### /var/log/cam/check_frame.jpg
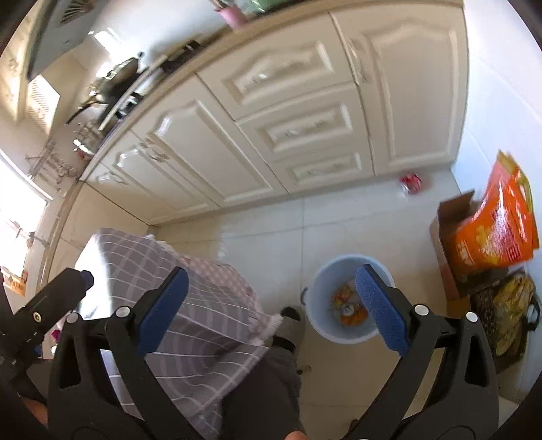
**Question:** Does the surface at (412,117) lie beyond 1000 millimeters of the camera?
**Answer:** no

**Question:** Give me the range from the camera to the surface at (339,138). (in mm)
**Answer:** 679 millimeters

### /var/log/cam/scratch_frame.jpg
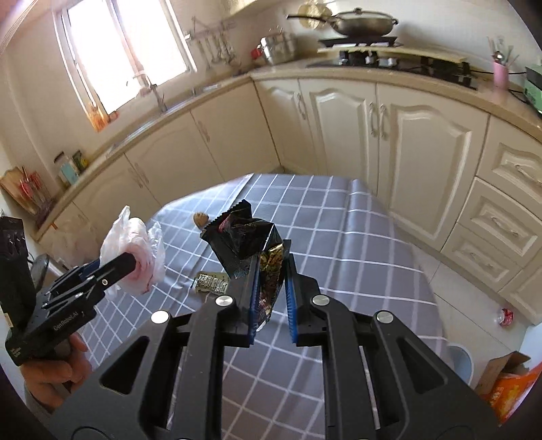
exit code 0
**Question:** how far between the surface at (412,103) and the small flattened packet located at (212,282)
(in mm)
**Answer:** 723 millimeters

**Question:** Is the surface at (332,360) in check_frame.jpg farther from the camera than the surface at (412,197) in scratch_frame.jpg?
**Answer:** no

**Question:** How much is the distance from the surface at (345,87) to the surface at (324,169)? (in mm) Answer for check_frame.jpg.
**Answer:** 377 millimeters

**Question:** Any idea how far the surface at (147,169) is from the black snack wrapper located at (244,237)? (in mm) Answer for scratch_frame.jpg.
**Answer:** 1121 millimeters

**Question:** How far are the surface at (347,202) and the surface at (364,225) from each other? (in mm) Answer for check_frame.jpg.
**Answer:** 144 millimeters

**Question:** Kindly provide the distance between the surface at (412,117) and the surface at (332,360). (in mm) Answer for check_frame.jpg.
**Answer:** 911 millimeters

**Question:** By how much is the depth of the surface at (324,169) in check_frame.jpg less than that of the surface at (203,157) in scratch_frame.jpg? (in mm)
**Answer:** 347 millimeters

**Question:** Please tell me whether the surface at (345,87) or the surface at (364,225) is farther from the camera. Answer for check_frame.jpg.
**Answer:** the surface at (364,225)

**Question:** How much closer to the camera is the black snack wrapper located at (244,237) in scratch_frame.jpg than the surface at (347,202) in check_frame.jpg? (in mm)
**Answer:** 784 millimeters

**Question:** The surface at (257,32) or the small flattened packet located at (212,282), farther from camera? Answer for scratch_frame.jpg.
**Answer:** the surface at (257,32)

